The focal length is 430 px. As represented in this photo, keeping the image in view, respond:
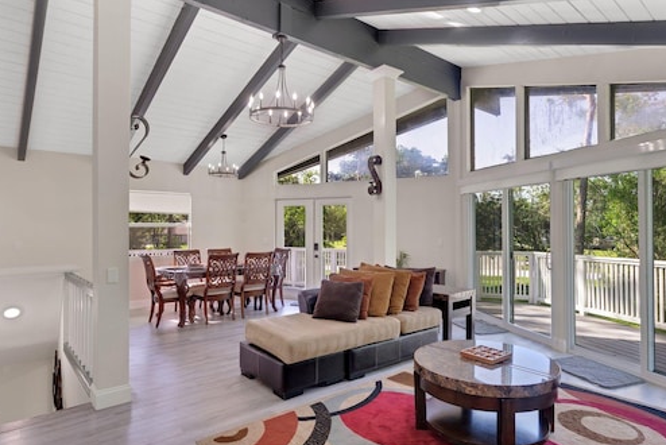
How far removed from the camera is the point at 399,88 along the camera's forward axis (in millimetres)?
7290

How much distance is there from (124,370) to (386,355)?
2.28 meters

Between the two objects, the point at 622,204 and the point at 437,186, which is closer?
the point at 622,204

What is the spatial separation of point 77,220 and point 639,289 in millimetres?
7985

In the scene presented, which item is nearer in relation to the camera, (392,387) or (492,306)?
(392,387)

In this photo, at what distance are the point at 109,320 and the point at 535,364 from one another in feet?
10.5

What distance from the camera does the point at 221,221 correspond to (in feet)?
31.1

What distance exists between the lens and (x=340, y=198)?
8387 millimetres

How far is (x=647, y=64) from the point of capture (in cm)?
388

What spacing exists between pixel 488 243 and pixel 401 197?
6.17 ft

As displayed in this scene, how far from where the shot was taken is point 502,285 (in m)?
5.84

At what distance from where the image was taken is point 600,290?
4.59 meters

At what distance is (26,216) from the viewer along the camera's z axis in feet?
23.2

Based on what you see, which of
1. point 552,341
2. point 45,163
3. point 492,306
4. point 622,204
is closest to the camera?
point 622,204

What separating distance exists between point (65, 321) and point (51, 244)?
2588 millimetres

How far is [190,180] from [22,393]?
4.65m

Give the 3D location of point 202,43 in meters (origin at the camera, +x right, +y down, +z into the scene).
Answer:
(-1.61, -2.24, 5.53)

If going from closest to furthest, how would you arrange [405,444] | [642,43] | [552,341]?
1. [405,444]
2. [642,43]
3. [552,341]

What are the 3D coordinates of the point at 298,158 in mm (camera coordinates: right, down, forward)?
(-687, -1320, 8991)

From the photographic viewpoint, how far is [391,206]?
5799mm

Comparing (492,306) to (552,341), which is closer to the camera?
(552,341)

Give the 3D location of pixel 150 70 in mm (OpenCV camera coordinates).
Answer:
(-2401, -2007, 5885)

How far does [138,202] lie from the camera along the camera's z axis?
8293 millimetres
